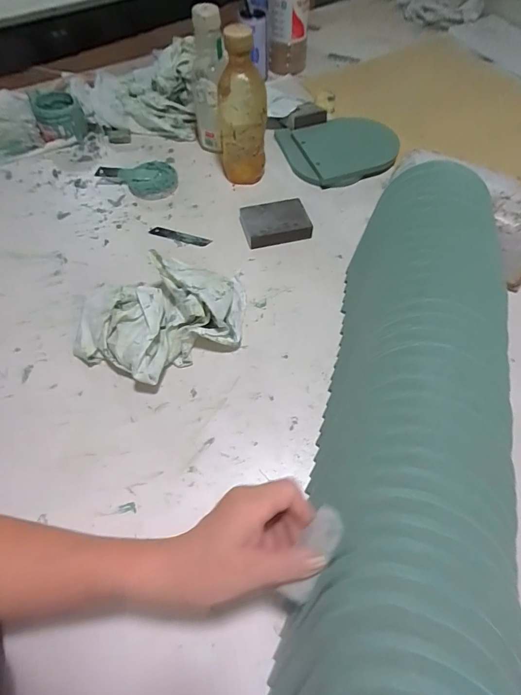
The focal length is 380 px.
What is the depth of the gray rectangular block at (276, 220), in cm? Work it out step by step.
Edge pixels: (242, 230), (309, 218)
Actual size ≈ 10.6 cm
Size in pixels = √((309 − 242)² + (230 − 218)²) = 68 px
Depth = focal length × actual size ÷ size in pixels = 380 × 10.6 ÷ 68 = 59.2 cm
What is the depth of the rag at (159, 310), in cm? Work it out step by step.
Edge pixels: (90, 294), (239, 346)
Actual size ≈ 20.0 cm
Size in pixels = √((239 − 90)² + (346 − 294)²) = 158 px
Depth = focal length × actual size ÷ size in pixels = 380 × 20.0 ÷ 158 = 48.1 cm
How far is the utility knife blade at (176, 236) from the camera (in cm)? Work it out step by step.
Edge pixels: (150, 229), (208, 244)
Actual size ≈ 9.5 cm
Size in pixels = √((208 − 150)² + (244 − 229)²) = 60 px
Depth = focal length × actual size ÷ size in pixels = 380 × 9.5 ÷ 60 = 60.2 cm
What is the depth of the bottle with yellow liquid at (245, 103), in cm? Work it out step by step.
Edge pixels: (242, 23), (241, 184)
Actual size ≈ 24.7 cm
Size in pixels = √((242 − 241)² + (184 − 23)²) = 161 px
Depth = focal length × actual size ÷ size in pixels = 380 × 24.7 ÷ 161 = 58.3 cm
